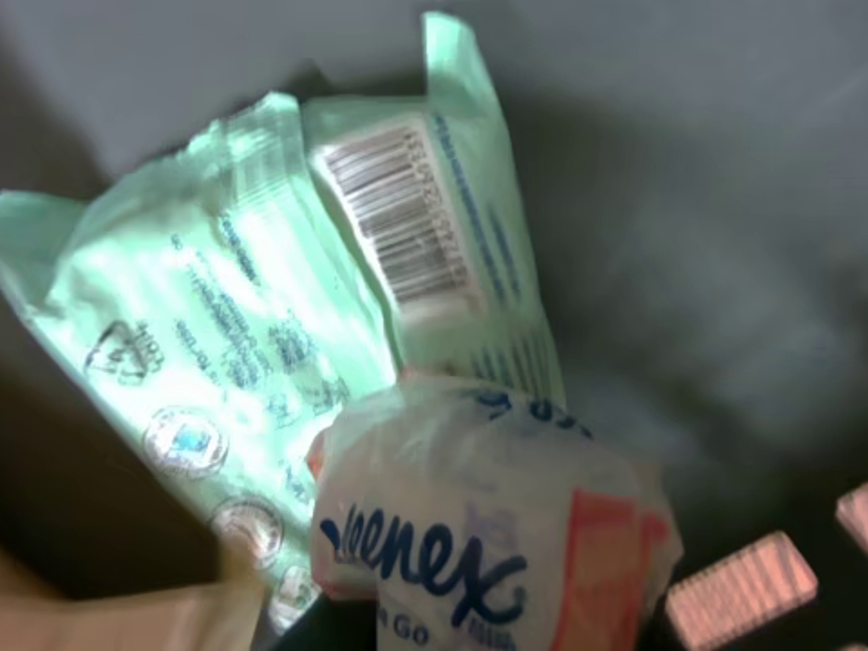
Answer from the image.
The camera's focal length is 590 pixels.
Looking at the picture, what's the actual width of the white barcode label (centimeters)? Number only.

1.4

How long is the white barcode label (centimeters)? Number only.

2.7

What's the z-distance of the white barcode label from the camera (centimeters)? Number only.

8.3

